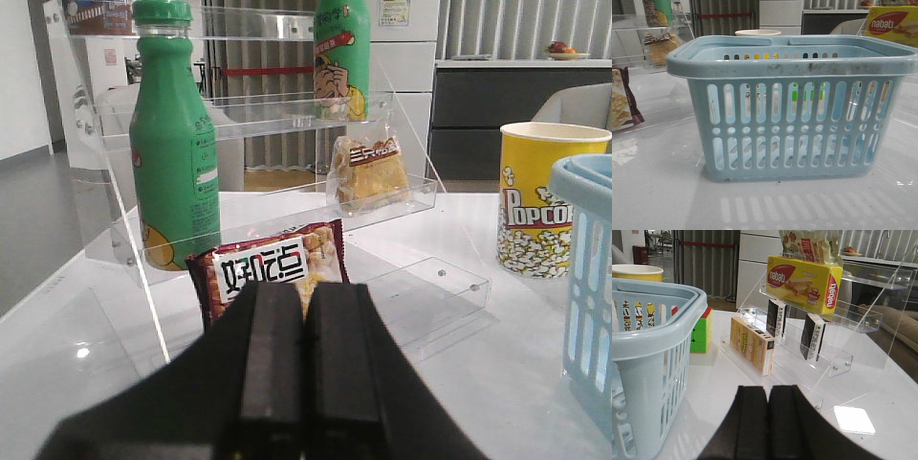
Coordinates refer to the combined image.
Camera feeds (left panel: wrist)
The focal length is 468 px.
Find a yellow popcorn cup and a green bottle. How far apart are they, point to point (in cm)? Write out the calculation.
Yellow popcorn cup: pixel (541, 202), depth ≈ 54.9 cm
Green bottle: pixel (174, 144), depth ≈ 35.3 cm
Gap in the image plane ≈ 37.4 cm
Depth gap = 54.9 - 35.3 = 19.6 cm
Distance = sqrt(gap in the image plane^2 + depth gap^2) = sqrt(37.4^2 + 19.6^2) = 42.2 cm
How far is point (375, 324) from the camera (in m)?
0.098
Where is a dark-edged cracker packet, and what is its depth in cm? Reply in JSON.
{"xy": [273, 273], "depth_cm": 37.5}
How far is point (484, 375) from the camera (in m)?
0.416
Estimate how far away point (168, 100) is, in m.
0.351
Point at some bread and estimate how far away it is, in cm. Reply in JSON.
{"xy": [368, 176], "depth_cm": 49.5}
